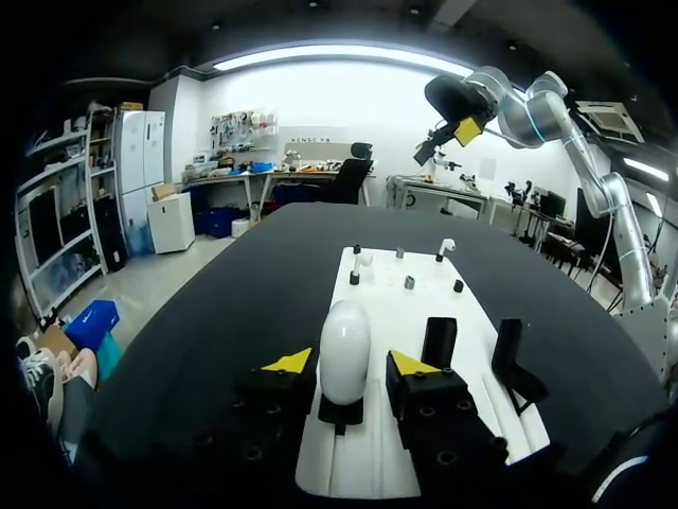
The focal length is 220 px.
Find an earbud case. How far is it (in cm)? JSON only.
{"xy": [345, 335], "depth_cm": 9.3}
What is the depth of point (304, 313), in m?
0.202
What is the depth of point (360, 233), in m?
0.418
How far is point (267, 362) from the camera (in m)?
0.147
